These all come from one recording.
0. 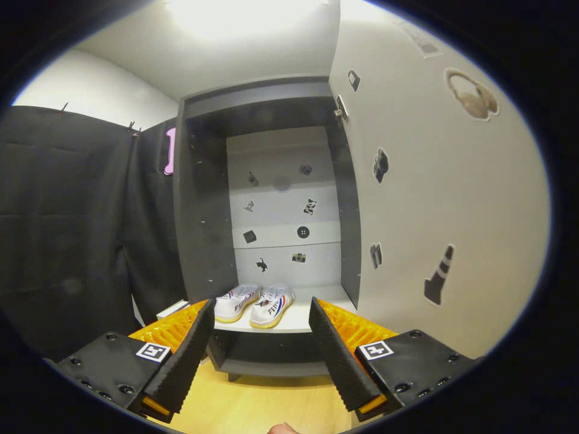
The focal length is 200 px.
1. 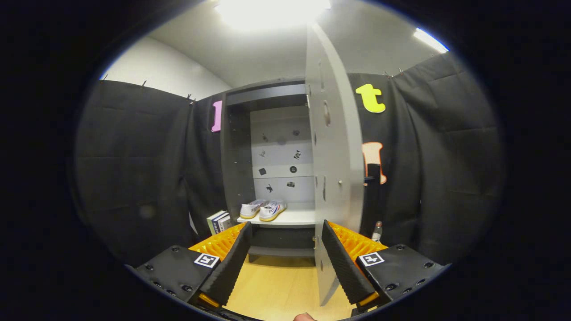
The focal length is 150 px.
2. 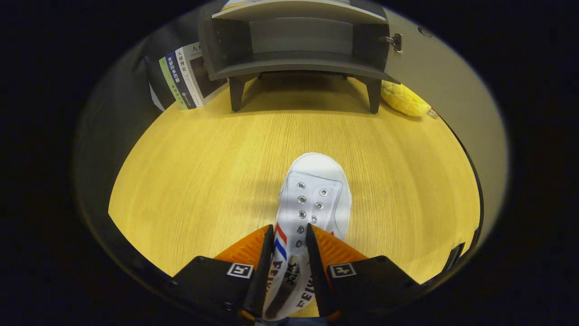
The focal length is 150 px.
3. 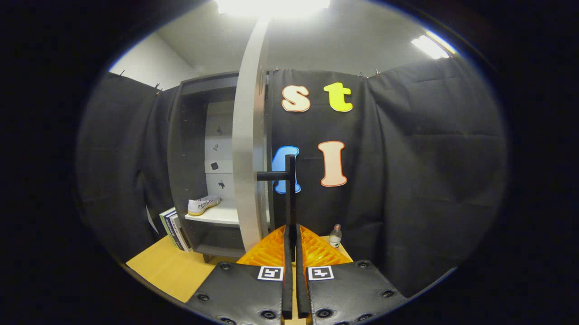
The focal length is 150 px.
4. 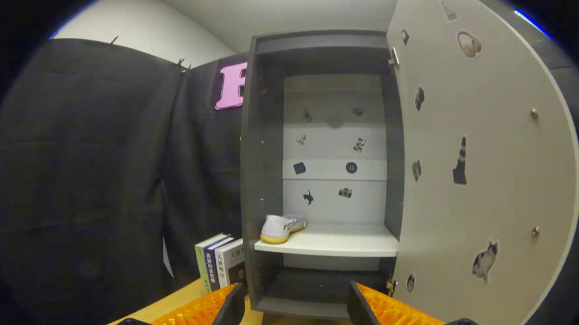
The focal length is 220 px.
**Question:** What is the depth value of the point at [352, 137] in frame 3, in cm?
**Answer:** Around 87.0cm

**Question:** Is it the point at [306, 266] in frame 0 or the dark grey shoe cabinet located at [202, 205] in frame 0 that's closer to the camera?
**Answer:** The dark grey shoe cabinet located at [202, 205] in frame 0

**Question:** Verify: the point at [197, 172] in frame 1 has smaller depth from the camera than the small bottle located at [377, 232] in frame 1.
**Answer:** Nope

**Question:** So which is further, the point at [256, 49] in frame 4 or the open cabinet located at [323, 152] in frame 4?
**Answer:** The open cabinet located at [323, 152] in frame 4

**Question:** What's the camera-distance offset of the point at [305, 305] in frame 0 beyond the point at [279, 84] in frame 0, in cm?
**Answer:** Around 10.6cm

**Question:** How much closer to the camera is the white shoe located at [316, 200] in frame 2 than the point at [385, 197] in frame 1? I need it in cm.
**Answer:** 65.1cm

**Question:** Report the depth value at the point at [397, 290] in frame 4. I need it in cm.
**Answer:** Around 31.9cm

